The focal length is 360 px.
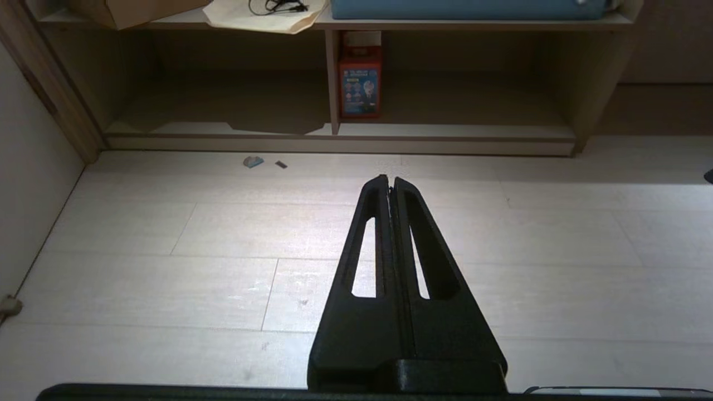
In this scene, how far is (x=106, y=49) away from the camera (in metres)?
1.18

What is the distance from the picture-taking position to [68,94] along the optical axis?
3.476 feet

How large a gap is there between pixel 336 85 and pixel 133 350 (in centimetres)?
85.0

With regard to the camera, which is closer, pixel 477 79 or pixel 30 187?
pixel 30 187

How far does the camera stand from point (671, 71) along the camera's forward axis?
150.2cm

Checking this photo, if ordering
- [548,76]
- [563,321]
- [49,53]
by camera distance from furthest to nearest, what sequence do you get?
[548,76] > [49,53] > [563,321]

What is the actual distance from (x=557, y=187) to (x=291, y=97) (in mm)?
946

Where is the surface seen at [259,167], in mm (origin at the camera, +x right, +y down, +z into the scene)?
(-321, -118, 1160)

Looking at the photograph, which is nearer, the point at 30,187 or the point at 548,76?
the point at 30,187

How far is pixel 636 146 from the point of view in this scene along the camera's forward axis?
4.065 feet

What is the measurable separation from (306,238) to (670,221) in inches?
39.86

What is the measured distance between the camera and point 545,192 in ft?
3.54

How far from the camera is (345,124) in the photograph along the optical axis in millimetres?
1215

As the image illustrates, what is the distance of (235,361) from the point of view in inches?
28.71

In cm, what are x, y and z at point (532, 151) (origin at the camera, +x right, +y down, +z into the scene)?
(57.1, -17.5, 118.7)

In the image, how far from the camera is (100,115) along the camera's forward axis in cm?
116.6

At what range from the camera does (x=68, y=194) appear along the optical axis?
106.4 centimetres

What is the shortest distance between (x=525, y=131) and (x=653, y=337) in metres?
0.67

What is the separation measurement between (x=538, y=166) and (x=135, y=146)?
1345mm

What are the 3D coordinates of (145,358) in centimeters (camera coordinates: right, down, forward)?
(-44.3, 31.8, 73.6)

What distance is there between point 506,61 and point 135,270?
1482 millimetres

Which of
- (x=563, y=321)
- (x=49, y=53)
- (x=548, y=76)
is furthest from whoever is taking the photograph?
(x=548, y=76)
